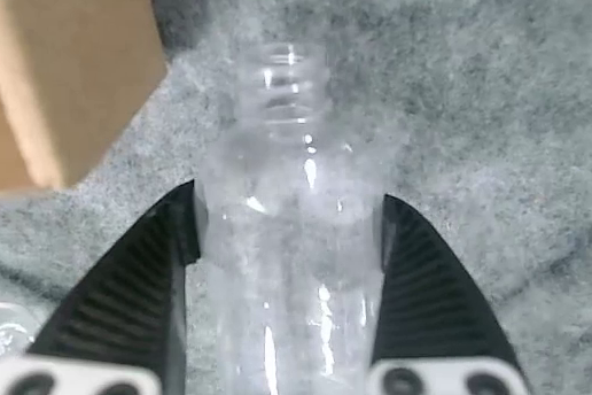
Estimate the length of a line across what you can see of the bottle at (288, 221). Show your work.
True size: about 4.1 cm
Opposite edges: (207, 221), (378, 221)
Size in the image = 378 - 207 = 171 px
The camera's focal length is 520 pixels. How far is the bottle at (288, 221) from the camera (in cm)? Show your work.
Depth = focal length * true size / size in the image = 520 * 4.1 / 171 = 12.5 cm
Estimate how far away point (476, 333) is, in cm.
8.4
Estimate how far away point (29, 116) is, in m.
0.066
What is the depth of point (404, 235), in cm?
11.3
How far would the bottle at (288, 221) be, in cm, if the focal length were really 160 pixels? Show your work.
Depth = focal length * true size / size in the image = 160 * 4.1 / 171 = 3.8 cm
